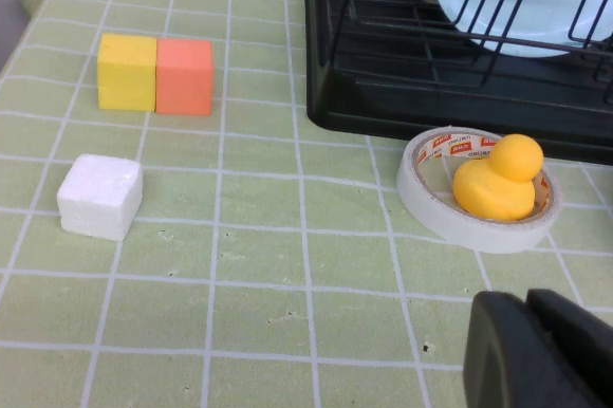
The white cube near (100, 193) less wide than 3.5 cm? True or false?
false
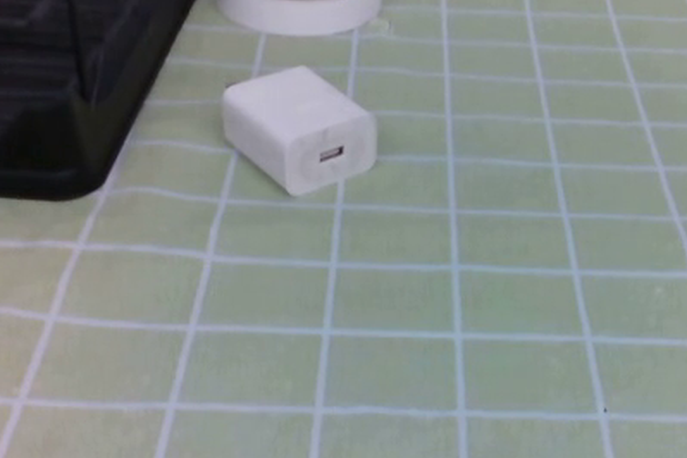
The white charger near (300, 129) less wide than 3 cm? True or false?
false
